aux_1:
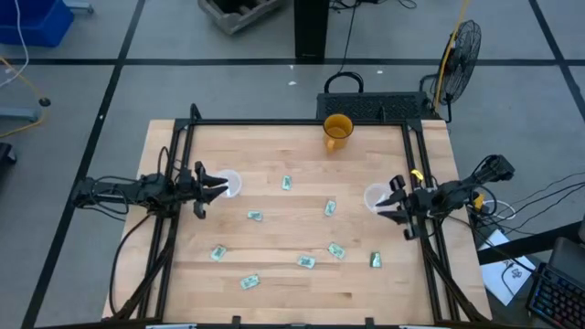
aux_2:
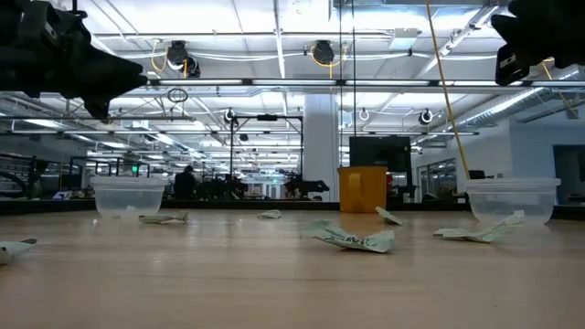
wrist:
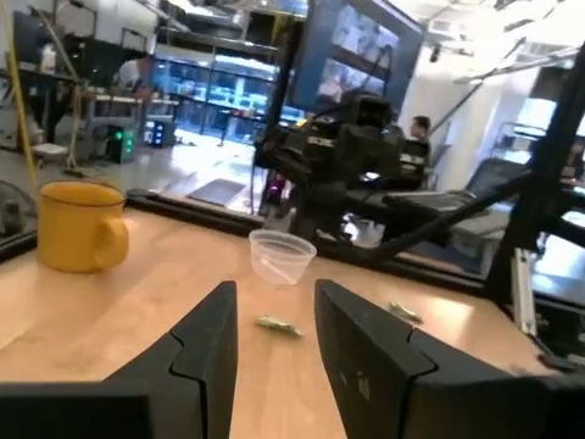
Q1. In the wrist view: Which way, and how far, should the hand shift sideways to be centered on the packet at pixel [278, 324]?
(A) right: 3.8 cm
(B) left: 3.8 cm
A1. A

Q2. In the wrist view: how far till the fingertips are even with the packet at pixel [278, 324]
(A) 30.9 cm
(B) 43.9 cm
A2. A

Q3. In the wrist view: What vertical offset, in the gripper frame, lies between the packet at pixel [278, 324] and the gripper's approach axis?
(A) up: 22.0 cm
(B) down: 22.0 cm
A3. B

